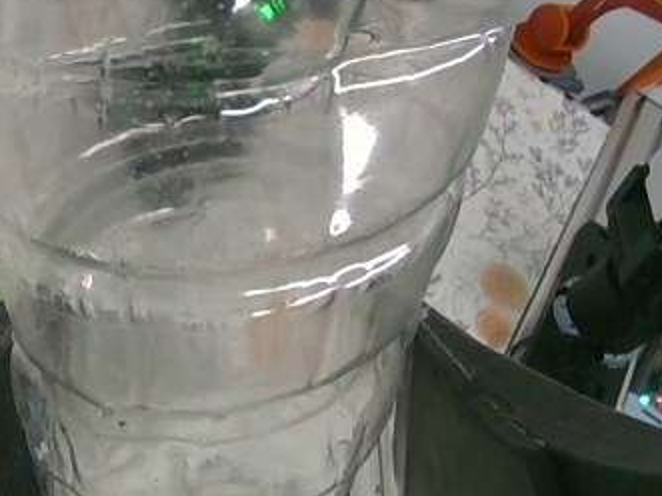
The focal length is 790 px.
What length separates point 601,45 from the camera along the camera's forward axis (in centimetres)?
81.7

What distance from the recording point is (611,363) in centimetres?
60.9

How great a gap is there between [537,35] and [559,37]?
0.072ft

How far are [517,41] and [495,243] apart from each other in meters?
0.305

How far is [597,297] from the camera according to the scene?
0.574 meters

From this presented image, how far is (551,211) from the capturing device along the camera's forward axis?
69.4 centimetres

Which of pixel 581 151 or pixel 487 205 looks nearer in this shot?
pixel 487 205

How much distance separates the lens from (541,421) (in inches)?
3.37

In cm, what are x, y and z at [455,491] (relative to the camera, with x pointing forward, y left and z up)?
(9.9, -1.5, -2.9)

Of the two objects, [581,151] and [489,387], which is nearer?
[489,387]

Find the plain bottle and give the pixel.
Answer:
(213,15)

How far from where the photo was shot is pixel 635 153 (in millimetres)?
780

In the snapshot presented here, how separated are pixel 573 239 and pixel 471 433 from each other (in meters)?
0.610

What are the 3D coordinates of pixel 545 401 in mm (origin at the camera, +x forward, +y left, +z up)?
(92, -23, -17)

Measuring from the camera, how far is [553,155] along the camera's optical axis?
0.735 metres

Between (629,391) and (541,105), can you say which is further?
(541,105)

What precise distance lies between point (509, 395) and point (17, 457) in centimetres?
6.9

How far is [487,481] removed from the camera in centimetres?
8.7
